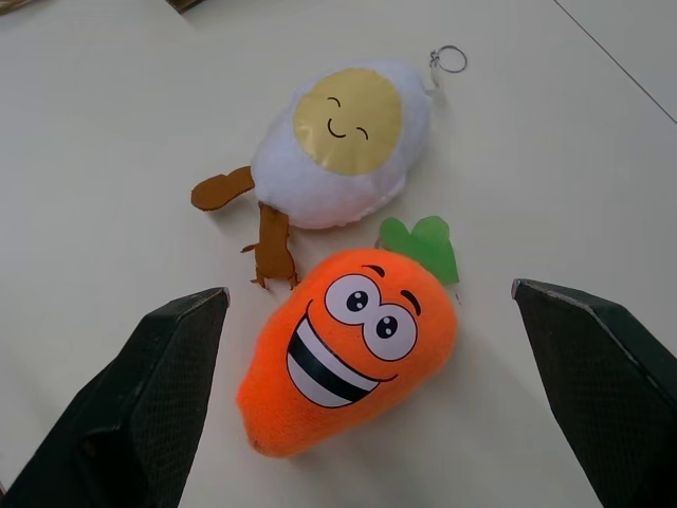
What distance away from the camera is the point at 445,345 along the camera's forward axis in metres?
0.158

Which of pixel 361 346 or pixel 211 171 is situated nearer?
pixel 361 346

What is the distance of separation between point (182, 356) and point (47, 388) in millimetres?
144

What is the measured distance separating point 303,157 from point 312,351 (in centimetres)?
7.9

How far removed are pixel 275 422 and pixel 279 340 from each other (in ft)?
0.093

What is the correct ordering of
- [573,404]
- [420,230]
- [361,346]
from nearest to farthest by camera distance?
[573,404]
[361,346]
[420,230]

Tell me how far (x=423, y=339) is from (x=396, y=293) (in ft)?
0.063

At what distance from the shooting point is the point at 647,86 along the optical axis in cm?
25.7

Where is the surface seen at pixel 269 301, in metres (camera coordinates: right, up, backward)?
(-0.029, -0.022, -0.193)

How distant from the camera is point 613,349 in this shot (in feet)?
0.221

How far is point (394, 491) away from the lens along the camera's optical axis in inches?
6.68

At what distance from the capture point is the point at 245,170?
0.630 feet

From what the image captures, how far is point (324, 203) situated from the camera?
7.00 inches

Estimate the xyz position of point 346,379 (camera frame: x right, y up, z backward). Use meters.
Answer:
(0.005, -0.043, -0.142)

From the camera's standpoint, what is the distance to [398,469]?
172 mm

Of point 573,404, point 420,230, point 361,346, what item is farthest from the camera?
point 420,230

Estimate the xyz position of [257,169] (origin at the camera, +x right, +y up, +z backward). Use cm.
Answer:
(-3.3, 3.6, -18.0)

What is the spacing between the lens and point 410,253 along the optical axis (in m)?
0.200

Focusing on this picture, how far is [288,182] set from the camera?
0.571 feet

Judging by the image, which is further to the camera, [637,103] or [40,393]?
[637,103]

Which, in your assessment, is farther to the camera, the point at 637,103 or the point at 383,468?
the point at 637,103

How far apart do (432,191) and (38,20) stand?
0.231 metres
